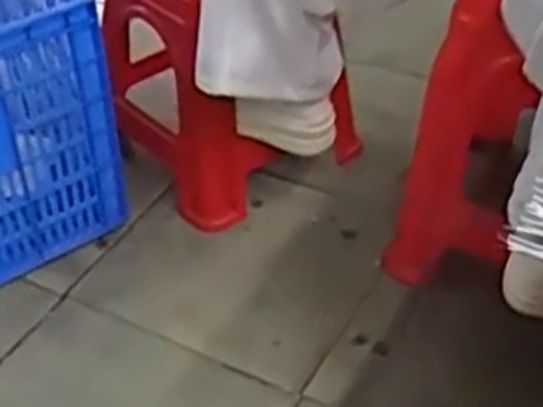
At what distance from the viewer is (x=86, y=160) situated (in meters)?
1.434

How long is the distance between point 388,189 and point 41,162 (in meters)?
0.552

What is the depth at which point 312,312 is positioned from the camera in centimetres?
141.5

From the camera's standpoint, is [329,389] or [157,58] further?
[157,58]

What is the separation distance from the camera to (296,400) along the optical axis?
123.9 cm

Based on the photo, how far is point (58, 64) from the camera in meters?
1.326

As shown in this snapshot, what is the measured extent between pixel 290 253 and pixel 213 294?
0.458 ft

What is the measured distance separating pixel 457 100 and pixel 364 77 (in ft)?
1.284

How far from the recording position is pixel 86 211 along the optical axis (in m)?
1.462

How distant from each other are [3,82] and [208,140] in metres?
0.349

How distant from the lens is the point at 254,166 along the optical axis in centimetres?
154.0

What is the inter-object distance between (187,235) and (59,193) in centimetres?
22.7

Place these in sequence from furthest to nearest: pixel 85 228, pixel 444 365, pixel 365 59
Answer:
1. pixel 365 59
2. pixel 85 228
3. pixel 444 365

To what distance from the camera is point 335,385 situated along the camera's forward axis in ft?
4.250

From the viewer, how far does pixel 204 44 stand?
1345 mm

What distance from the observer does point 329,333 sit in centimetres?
137.7

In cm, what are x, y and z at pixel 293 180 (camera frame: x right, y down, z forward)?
(3.5, -3.9, 157.2)

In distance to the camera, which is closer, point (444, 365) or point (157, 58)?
point (444, 365)

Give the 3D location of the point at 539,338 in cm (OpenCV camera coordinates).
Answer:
(32.1, 16.3, 118.4)

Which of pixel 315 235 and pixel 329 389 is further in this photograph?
pixel 315 235

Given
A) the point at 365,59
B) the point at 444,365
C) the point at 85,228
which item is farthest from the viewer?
the point at 365,59

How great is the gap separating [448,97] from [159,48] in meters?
0.440

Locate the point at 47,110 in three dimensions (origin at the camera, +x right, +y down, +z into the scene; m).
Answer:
(-0.325, -0.135, 1.352)
